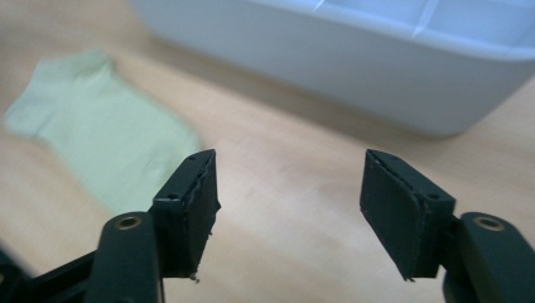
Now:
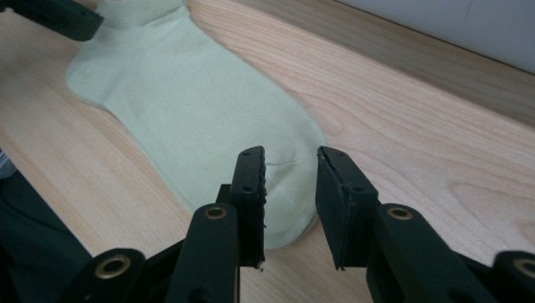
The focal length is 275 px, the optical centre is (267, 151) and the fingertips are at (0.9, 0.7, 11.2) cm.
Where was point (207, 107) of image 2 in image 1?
[123, 132]
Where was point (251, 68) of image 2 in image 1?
[155, 104]
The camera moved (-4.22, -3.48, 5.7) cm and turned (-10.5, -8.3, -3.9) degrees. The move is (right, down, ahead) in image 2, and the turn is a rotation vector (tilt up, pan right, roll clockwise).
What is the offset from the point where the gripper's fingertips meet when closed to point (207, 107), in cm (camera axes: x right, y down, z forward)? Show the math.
Match in image 1: (123, 132)
Lens distortion: small
Corrected for the turn = (123, 132) rotated by (10.5, 8.3, 3.9) degrees = (170, 75)
Disparity in x = 170 − 207 = -37 px
Pixels from centre = 170 − 267 = -97 px
Depth = (focal length × move right − pixels from centre × move ahead) ÷ disparity = (275 × (-4.22) − (-97) × 5.7) ÷ (-37) = (-1160.5 − (-552.9)) ÷ (-37) = -607.6 ÷ (-37) = 16.4 cm
Right of the camera = (x − centre x) × depth ÷ focal length = (207 − 267) × 16.4 ÷ 275 = -3.6 cm
Down from the camera = (y − centre y) × depth ÷ focal length = (107 − 151) × 16.4 ÷ 275 = -2.6 cm
Offset = (right, down, depth) − fingertips = (-3.6, -2.6, 16.4) − (0.9, 0.7, 11.2) = (-4.5, -3.3, 5.2) cm
If I closed now, would that point be between the fingertips? no
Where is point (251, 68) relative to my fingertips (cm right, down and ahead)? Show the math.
Match in image 1: (155, 104)
Lens distortion: small
Corrected for the turn = (155, 104) rotated by (10.5, 8.3, 3.9) degrees = (200, 47)
Disparity in x = 200 − 251 = -51 px
Pixels from centre = 200 − 267 = -67 px
Depth = (focal length × move right − pixels from centre × move ahead) ÷ disparity = (275 × (-4.22) − (-67) × 5.7) ÷ (-51) = (-1160.5 − (-381.9)) ÷ (-51) = -778.6 ÷ (-51) = 15.3 cm
Right of the camera = (x − centre x) × depth ÷ focal length = (251 − 267) × 15.3 ÷ 275 = -0.9 cm
Down from the camera = (y − centre y) × depth ÷ focal length = (68 − 151) × 15.3 ÷ 275 = -4.6 cm
Offset = (right, down, depth) − fingertips = (-0.9, -4.6, 15.3) − (0.9, 0.7, 11.2) = (-1.8, -5.3, 4.1) cm
If I closed now, would that point be between the fingertips? no
